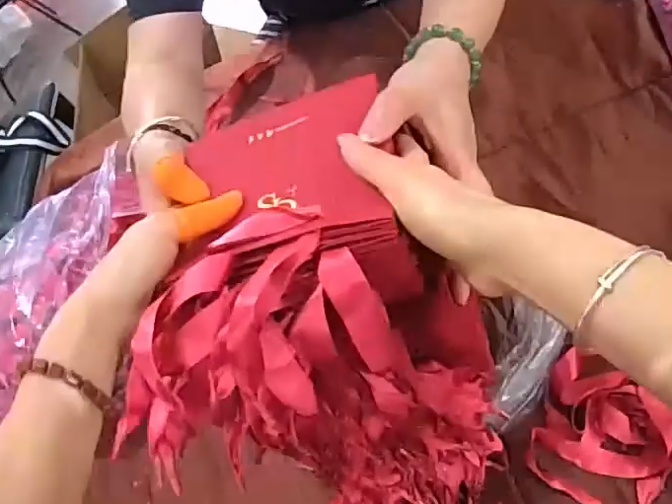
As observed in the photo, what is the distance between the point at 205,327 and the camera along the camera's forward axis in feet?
1.02

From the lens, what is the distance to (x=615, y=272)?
0.24 metres

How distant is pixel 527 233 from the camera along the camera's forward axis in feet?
0.89

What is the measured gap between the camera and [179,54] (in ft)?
2.09

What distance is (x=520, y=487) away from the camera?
1.459 ft

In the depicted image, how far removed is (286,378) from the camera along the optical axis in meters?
0.32

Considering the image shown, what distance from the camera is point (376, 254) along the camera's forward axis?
12.15 inches

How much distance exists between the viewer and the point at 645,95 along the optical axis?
59.5 centimetres

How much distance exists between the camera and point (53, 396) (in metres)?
0.28
